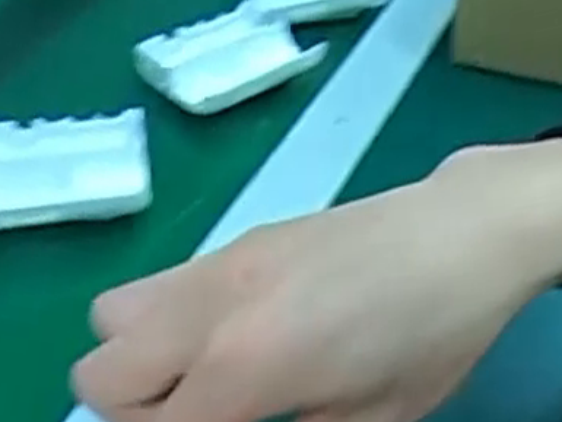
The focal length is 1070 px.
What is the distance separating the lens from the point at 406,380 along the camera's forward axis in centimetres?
30.6

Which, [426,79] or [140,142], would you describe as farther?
[426,79]

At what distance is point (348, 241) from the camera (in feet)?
1.029

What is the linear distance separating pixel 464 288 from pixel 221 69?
0.285 m

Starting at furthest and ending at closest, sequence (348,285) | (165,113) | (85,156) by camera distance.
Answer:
1. (165,113)
2. (85,156)
3. (348,285)

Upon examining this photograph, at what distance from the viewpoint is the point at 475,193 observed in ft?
1.058

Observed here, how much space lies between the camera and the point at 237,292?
0.305m

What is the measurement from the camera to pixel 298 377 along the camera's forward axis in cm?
29.8

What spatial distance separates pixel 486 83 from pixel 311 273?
29.9 centimetres

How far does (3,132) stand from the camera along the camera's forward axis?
50.7 cm

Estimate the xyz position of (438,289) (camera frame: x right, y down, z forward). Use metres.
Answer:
(0.044, 0.022, 0.300)

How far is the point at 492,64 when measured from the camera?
0.563 metres

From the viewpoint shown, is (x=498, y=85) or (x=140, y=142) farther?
(x=498, y=85)

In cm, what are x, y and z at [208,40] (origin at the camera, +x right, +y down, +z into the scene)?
(-3.9, -9.2, 57.3)

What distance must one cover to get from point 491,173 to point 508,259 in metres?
0.036

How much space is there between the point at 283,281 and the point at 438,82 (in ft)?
1.023

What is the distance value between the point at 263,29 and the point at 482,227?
0.995 ft

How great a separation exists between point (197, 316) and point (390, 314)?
0.185 ft

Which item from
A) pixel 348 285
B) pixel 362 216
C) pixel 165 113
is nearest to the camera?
pixel 348 285

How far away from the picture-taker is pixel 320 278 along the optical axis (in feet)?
0.977

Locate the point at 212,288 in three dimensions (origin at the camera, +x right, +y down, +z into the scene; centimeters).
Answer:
(-2.0, 2.2, 31.2)

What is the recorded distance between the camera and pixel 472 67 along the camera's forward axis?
1.872 ft
